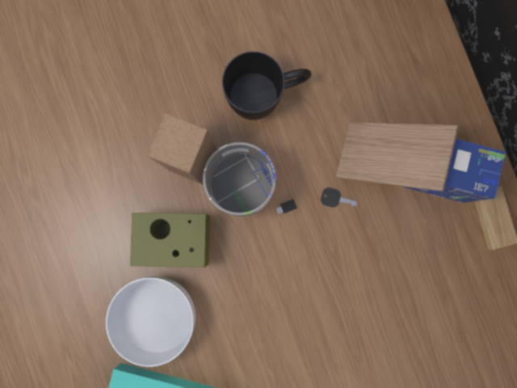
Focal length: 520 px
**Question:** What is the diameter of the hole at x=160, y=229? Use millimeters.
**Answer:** 26 mm

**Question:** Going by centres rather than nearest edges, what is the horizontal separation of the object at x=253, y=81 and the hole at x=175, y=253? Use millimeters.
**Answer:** 235 mm

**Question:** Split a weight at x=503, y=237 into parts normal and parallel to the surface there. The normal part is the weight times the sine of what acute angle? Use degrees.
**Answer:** 90°

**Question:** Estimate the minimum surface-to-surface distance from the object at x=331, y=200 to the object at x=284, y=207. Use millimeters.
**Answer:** 34 mm

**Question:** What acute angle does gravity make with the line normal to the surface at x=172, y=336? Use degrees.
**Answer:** 0°

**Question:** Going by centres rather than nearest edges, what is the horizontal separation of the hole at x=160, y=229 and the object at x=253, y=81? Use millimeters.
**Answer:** 218 mm

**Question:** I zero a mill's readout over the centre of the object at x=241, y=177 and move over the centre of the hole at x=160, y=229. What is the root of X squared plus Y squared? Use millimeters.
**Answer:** 117 mm

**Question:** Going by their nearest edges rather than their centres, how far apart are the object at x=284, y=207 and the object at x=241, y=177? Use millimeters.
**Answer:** 14 mm

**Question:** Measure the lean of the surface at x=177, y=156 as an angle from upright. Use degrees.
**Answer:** 90°

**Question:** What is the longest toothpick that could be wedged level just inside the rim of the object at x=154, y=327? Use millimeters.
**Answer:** 106 mm

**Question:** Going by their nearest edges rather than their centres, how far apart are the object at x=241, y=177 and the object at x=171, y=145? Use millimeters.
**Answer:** 6 mm

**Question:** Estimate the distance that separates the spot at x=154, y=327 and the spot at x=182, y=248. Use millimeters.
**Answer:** 130 mm

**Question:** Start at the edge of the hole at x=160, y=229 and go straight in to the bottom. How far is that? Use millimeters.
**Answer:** 49 mm

